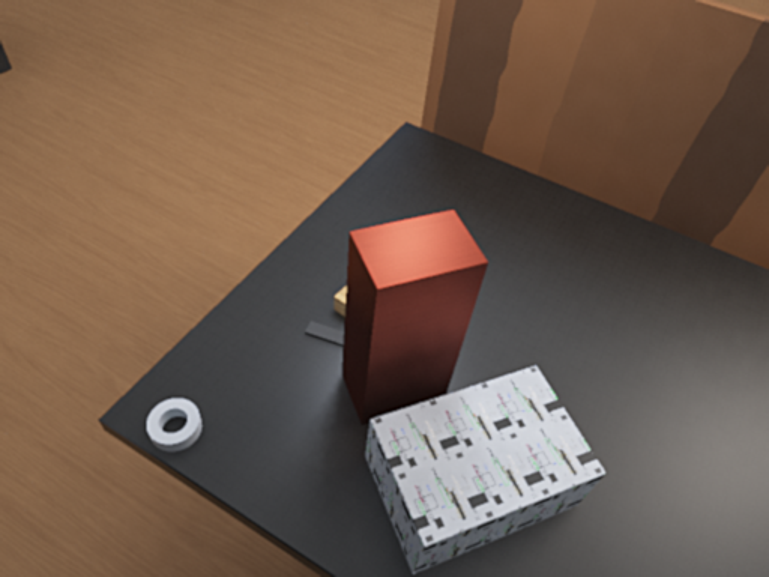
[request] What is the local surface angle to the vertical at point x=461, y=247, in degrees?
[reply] 90
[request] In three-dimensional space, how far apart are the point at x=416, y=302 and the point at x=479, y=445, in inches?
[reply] 7
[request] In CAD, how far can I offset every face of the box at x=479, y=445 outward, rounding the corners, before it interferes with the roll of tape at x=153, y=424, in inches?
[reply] 8
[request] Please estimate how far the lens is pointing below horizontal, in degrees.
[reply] 49
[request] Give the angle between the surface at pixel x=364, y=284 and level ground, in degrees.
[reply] 90
